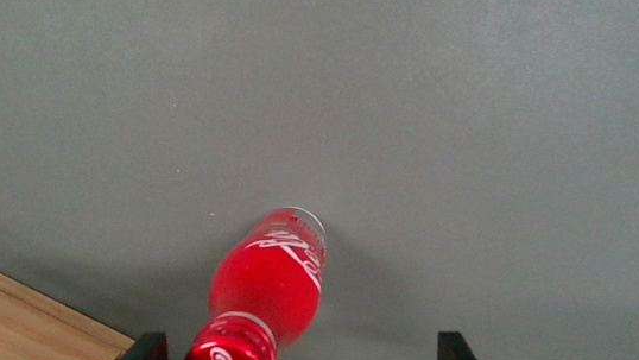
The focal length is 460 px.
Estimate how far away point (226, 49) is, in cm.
31.2
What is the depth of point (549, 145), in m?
0.317
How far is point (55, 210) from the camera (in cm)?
32.5
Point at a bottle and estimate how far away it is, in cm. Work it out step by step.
Location: (266, 280)
Opposite edges: (209, 294), (305, 328)
Span in the image = sqrt((305 - 209)^2 + (328 - 294)^2) = 102 px
True span ≈ 4.3 cm
Depth = focal length * true span / span in the image = 460 * 4.3 / 102 = 19.4 cm
